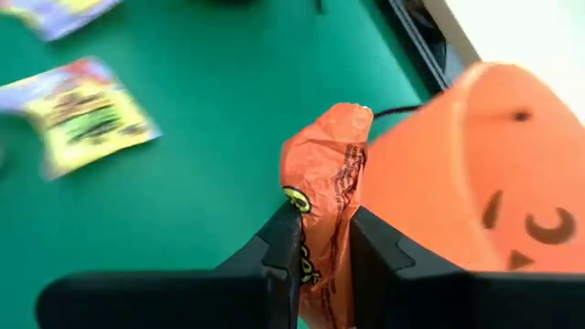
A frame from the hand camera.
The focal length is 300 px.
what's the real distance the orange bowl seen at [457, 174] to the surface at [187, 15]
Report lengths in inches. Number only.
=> 10.0
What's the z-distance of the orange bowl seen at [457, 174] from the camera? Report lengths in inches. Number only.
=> 5.9
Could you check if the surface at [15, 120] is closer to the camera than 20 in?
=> yes
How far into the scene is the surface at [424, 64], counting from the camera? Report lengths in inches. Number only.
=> 14.8
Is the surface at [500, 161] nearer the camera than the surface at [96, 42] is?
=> no
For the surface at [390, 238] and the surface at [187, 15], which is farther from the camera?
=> surface at [187, 15]
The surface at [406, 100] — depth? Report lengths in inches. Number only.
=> 13.9
